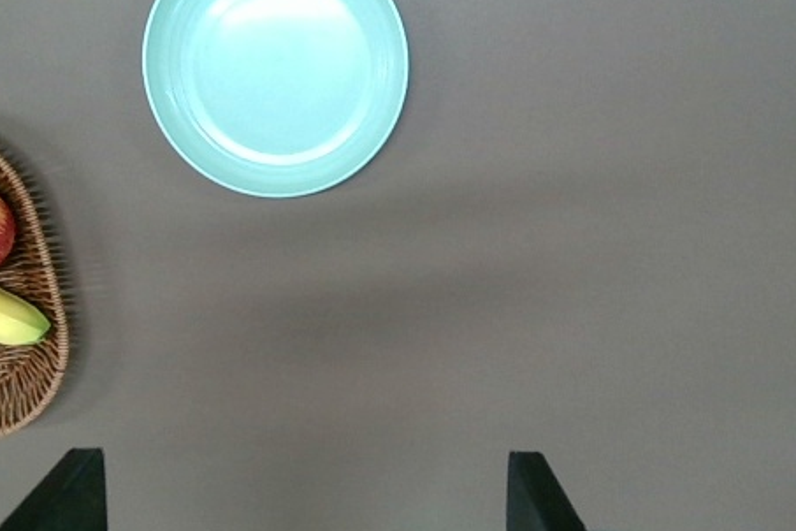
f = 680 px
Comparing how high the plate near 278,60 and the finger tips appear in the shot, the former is higher.
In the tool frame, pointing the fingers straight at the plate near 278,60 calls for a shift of 5 cm left and 14 cm up.
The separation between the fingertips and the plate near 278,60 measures 40 cm.
